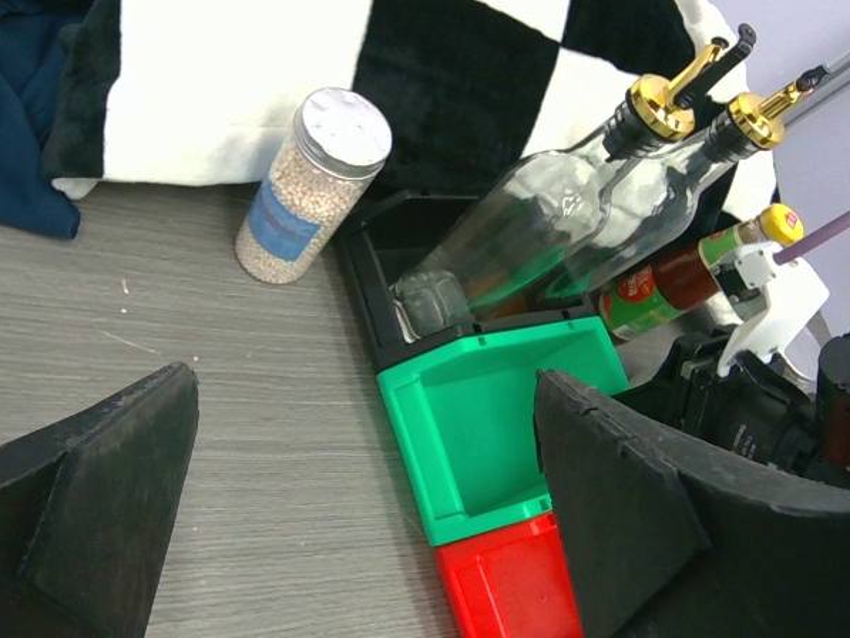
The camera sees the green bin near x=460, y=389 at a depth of 0.49 meters.
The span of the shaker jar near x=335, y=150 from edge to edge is 0.05 meters.
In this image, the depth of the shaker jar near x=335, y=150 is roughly 0.34 meters.
